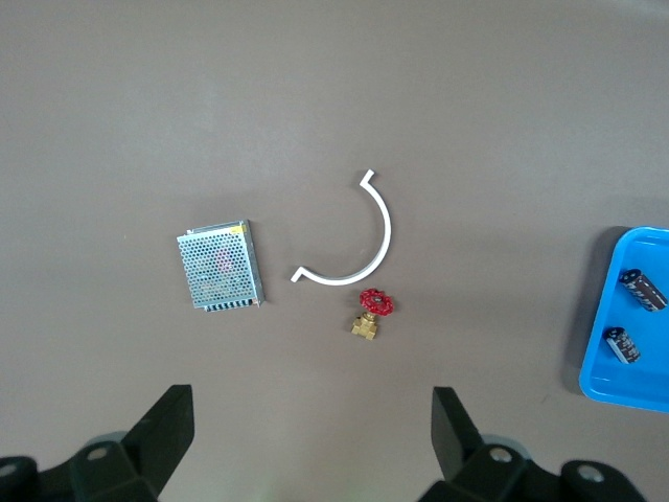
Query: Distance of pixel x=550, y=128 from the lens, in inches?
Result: 22.2 inches
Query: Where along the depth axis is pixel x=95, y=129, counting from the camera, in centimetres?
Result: 60.4 centimetres
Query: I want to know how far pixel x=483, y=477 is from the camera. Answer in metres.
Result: 0.095 metres
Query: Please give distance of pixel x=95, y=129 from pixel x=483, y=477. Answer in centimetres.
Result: 69.1 centimetres
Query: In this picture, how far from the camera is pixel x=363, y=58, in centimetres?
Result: 56.3 centimetres
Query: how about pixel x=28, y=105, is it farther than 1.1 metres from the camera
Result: nope
